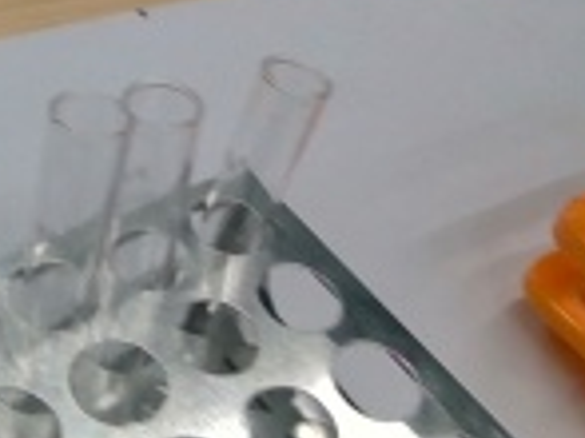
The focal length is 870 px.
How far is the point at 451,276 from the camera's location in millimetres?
320

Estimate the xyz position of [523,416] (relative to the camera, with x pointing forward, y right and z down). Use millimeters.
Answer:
(287, 70, 61)

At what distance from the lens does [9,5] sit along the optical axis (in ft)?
1.269

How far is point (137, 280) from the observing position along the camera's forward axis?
0.581 ft

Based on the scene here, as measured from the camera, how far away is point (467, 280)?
0.322 meters

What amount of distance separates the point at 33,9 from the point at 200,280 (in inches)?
10.05

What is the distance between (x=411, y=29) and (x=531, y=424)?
0.713 ft

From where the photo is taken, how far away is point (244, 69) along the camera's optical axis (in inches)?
14.59

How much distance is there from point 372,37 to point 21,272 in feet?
0.928

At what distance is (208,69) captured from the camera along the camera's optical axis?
0.363m

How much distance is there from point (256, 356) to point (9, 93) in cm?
18.7

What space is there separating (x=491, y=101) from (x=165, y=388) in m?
0.285

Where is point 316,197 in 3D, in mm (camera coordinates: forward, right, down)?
(328, 7, -8)

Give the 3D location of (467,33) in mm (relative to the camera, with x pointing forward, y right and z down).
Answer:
(449, 86, -93)

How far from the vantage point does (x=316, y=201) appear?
326 mm

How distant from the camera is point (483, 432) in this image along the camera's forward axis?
0.592ft

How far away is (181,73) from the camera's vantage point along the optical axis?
1.163 ft

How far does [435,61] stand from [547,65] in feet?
0.210
